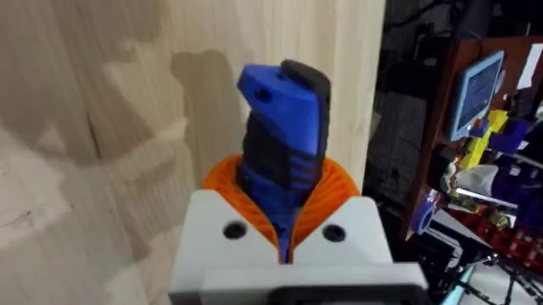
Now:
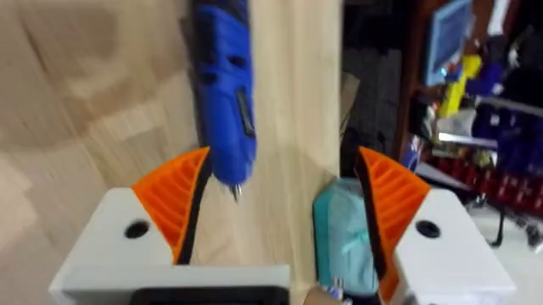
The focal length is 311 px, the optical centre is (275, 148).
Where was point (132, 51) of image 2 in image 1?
[143, 53]
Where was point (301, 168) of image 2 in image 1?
hidden
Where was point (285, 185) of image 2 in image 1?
hidden
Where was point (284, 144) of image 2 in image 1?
hidden
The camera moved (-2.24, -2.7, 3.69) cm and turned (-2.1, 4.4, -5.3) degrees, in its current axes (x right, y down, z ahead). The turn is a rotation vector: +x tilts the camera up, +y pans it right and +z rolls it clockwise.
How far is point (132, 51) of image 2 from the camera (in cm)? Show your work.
Match in image 1: (143, 53)
Lens distortion: small
Without the rotation = (143, 53) rotated by (2.1, -4.4, 5.3) degrees = (122, 23)
Shift in y = 23 - 51 = -28 px
Pixels from centre = 23 - 148 = -125 px
Depth = (focal length * move down - pixels from centre * move ahead) / shift = (311 * (-2.7) - (-125) * 3.69) / (-28) = (-839.7 - (-461.25)) / (-28) = -378.45 / (-28) = 13.5 cm
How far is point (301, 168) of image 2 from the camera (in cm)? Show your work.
Match in image 1: hidden, so can't triangulate
Depth by eye: about 29.8 cm
